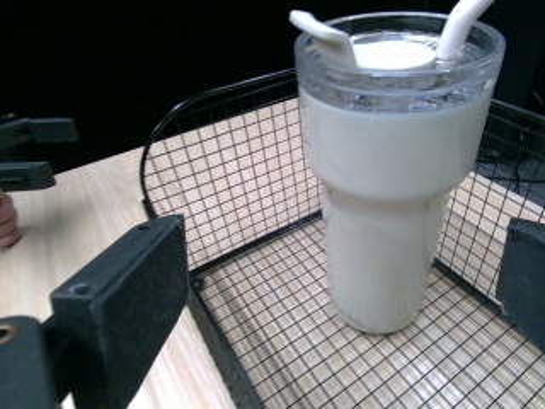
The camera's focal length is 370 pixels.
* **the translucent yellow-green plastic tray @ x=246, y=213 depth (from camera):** No translucent yellow-green plastic tray in this image
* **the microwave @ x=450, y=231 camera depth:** Not found
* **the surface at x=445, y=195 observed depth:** 0.19 m
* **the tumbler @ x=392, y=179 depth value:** 0.17 m
